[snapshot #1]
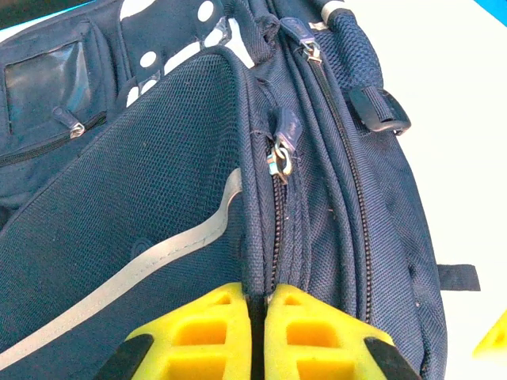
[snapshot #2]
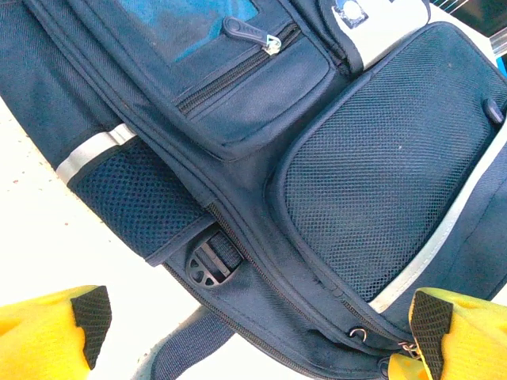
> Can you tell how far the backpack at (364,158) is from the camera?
0.204 meters
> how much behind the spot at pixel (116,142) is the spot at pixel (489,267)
0.031 meters
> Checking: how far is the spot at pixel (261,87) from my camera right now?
0.199 meters
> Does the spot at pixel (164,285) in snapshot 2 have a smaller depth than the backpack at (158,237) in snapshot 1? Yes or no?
No
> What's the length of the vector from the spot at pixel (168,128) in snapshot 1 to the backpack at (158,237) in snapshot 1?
0.044 meters
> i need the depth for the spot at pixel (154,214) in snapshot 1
0.126 meters
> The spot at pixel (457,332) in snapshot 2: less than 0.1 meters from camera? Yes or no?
Yes
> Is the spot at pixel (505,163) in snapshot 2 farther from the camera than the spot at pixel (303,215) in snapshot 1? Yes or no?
Yes
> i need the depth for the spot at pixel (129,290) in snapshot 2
0.200 meters
